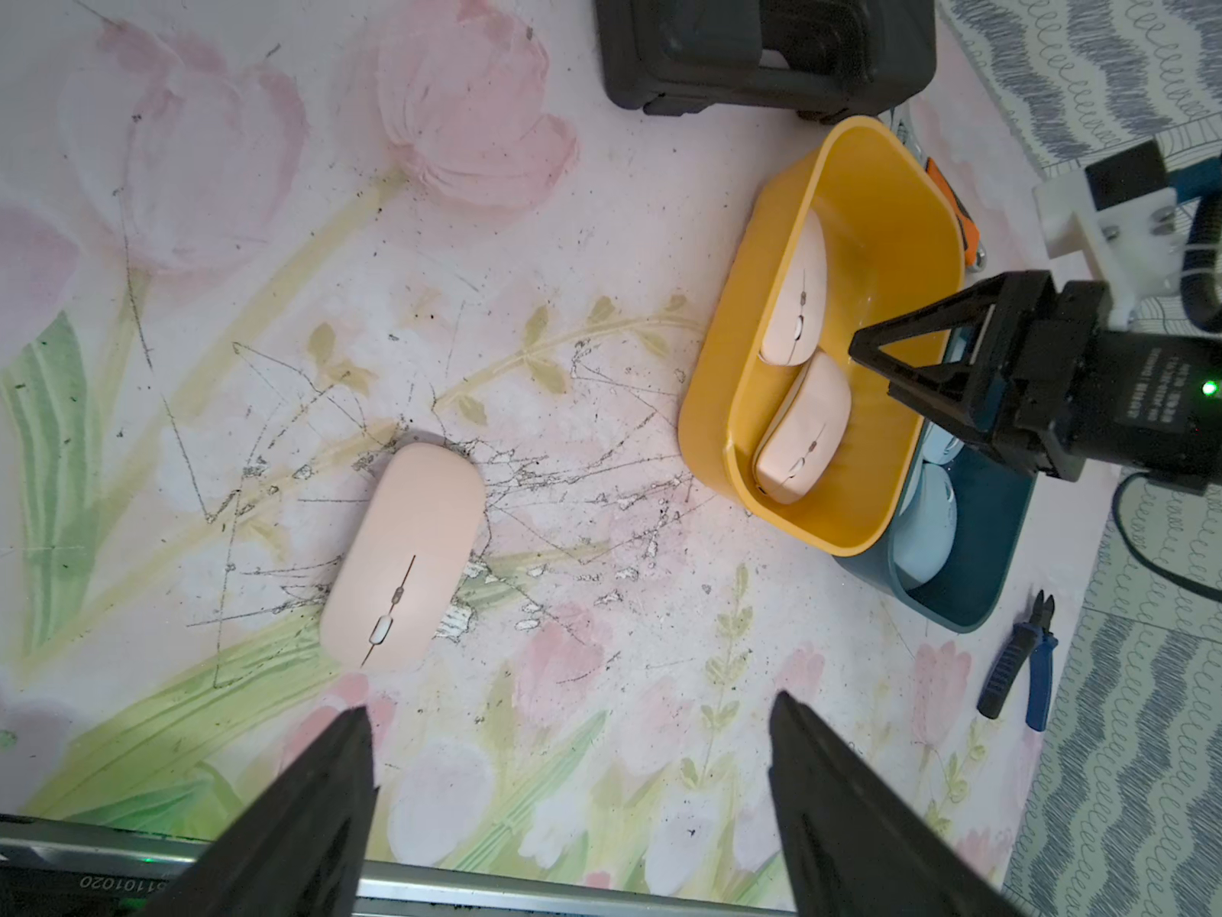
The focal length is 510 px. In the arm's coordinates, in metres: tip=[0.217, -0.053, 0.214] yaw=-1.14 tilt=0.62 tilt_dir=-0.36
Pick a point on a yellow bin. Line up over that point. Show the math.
Yellow bin: pixel (893, 240)
Where the gripper would land: (412, 542)
Error right in the image ≈ 0.350 m
Error up in the image ≈ 0.182 m
Image right, in the arm's axes = (cos(yaw), sin(yaw)) = (cos(-1.14), sin(-1.14)) = (0.418, -0.909)
Image up, in the arm's axes = (-sin(yaw), cos(yaw)) = (0.909, 0.418)
Move = error right × image right + error up × image up = 0.350 × (0.418, -0.909) + 0.182 × (0.909, 0.418) = (0.312, -0.242) m
New position = tip + move = (0.217, -0.053) + (0.312, -0.242) = (0.529, -0.295) m
Distance to move = √(0.312² + (-0.242)²) = 0.395 m
Lined up to begin with (within 0.02 m)? 0.395 ≥ 0.02, so no
